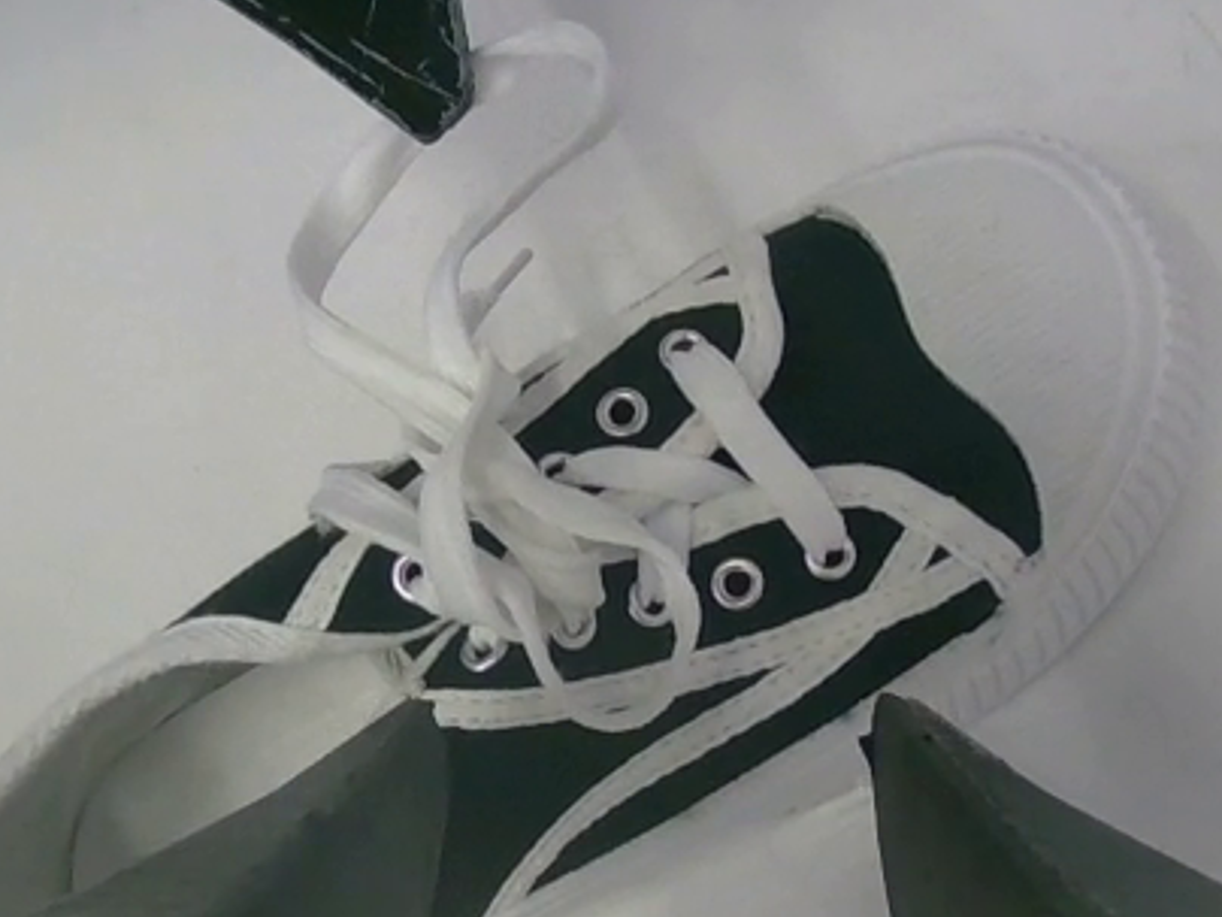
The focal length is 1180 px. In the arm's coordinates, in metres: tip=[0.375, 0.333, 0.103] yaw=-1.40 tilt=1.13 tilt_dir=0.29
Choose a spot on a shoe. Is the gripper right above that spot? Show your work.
Shoe: at (878, 455)
Going straight down, the gripper lands at: (727, 764)
Gap right in the picture ≈ 0.026 m
Gap up in the picture ≈ 0.050 m
Picture right, in the arm's axes = (cos(yaw), sin(yaw)) = (cos(-1.40), sin(-1.40)) = (0.170, -0.985)
Picture up, in the arm's axes = (-sin(yaw), cos(yaw)) = (0.985, 0.170)
Move = gap right × picture right + gap up × picture up = 0.026 × (0.170, -0.985) + 0.050 × (0.985, 0.170) = (0.054, -0.017) m
New position = tip + move = (0.375, 0.333) + (0.054, -0.017) = (0.429, 0.316) m
Distance to move = √(0.054² + (-0.017)²) = 0.057 m
Lined up (within 0.02 m)? 0.057 ≥ 0.02, so no
